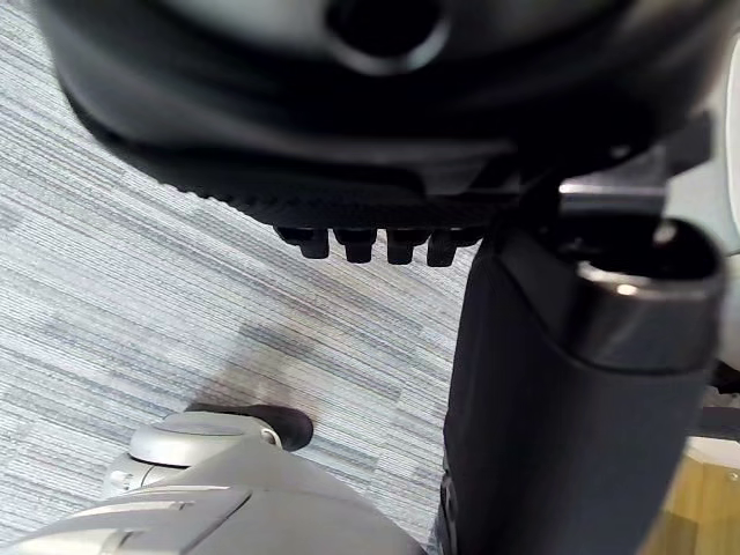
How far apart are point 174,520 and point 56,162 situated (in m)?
0.575

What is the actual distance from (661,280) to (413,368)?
1.952 ft

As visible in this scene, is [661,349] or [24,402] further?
[24,402]

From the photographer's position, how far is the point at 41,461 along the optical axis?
16.62 inches

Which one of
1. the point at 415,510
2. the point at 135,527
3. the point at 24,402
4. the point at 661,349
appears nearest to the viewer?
the point at 661,349

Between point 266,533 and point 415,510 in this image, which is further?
point 415,510

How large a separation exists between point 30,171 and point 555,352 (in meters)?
0.664

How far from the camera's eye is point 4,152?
0.443 meters

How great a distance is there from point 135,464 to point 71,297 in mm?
280

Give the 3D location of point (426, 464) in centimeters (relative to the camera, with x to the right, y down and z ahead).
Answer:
(7.4, 29.6, 60.6)

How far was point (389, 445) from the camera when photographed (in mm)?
586

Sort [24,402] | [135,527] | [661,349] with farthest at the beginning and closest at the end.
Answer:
1. [24,402]
2. [135,527]
3. [661,349]

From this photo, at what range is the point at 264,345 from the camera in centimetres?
53.3

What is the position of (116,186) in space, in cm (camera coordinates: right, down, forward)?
(-37.9, -15.4, 48.7)

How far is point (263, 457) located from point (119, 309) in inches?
14.74

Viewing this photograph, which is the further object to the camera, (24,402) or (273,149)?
(24,402)

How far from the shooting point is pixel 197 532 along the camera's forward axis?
106 mm

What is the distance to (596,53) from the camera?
35 mm

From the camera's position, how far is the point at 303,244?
0.115 m

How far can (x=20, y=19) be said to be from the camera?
464 mm

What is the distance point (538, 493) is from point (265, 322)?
532 millimetres

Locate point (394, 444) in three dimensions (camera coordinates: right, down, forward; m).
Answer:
(0.018, 0.255, 0.590)

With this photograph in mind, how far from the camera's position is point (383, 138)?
0.152 feet
